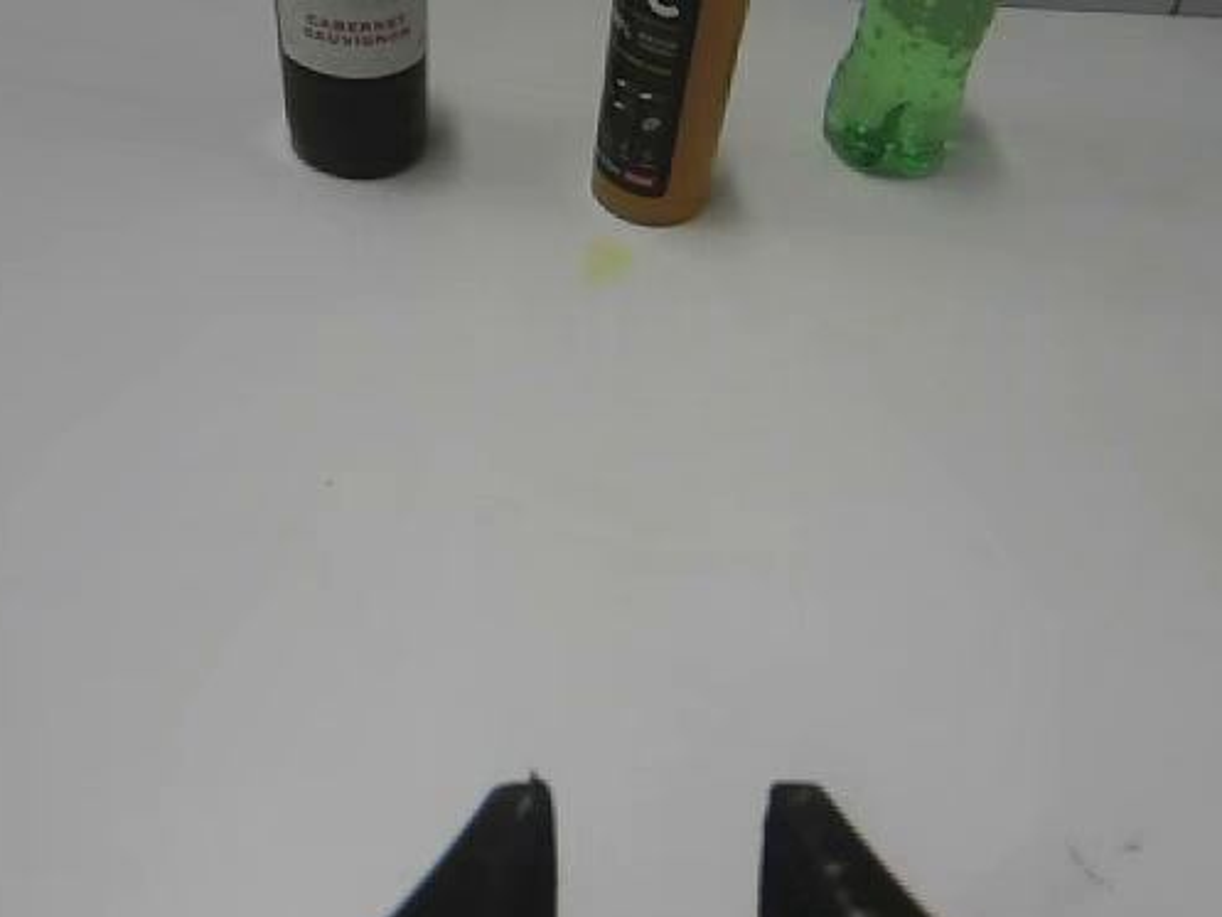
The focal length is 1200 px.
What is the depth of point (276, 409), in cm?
44.1
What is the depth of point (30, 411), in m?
0.428
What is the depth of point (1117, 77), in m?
0.638
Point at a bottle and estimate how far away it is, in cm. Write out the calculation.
Location: (672, 47)
Edge pixels: (603, 101), (721, 115)
Apparent size = √((721 - 603)² + (115 - 101)²) = 119 px
Physical size ≈ 4.7 cm
Depth = focal length · physical size / apparent size = 1200 · 4.7 / 119 = 47.4 cm
